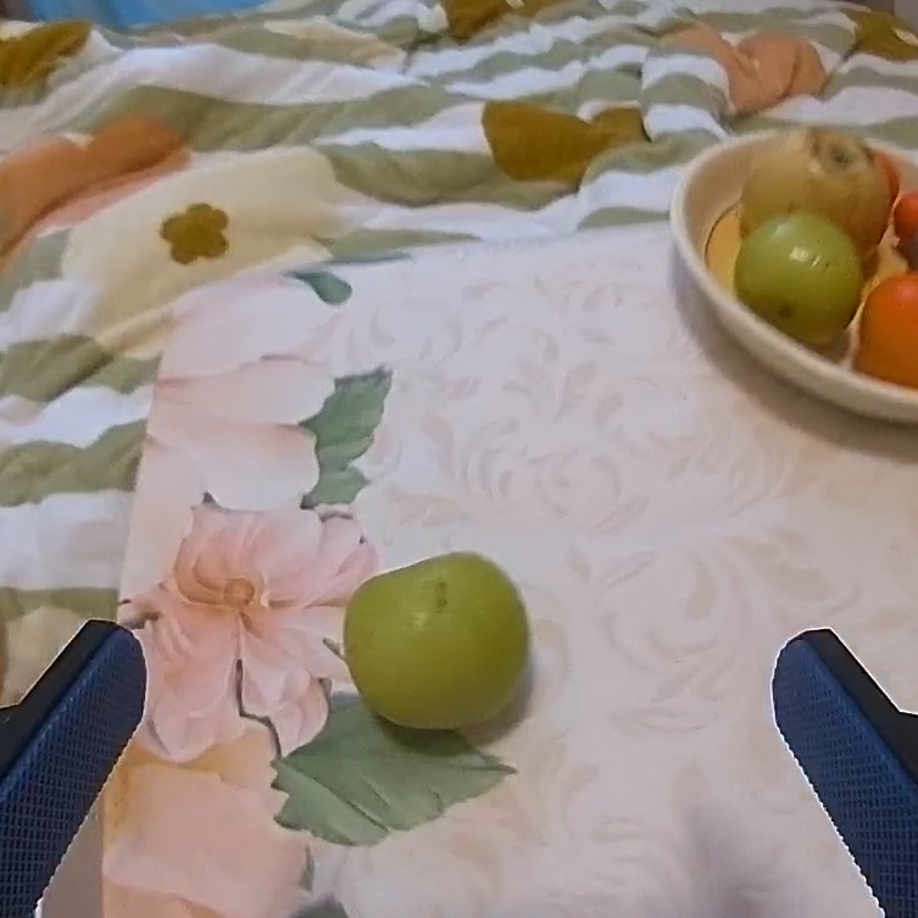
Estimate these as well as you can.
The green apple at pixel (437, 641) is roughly 0.050 meters across.
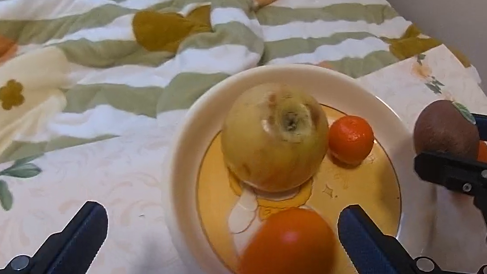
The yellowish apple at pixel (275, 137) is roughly 0.067 meters across.
